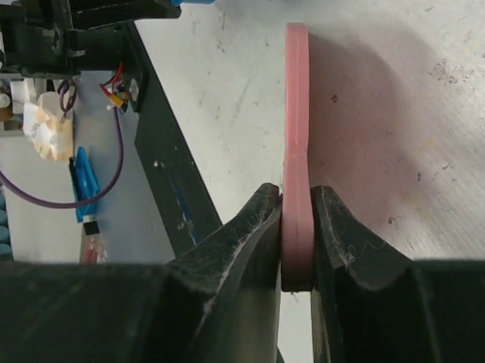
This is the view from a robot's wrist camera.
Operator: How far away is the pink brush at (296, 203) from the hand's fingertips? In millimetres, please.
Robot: roughly 25 mm
